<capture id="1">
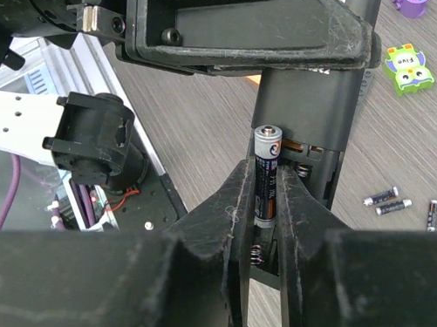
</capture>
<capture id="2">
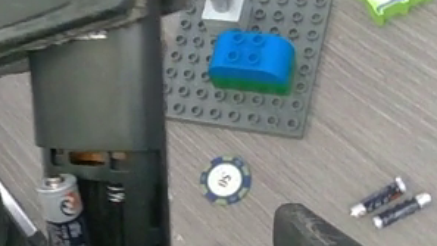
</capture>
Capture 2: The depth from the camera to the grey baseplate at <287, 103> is 50 cm.
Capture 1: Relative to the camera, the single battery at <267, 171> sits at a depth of 14 cm.
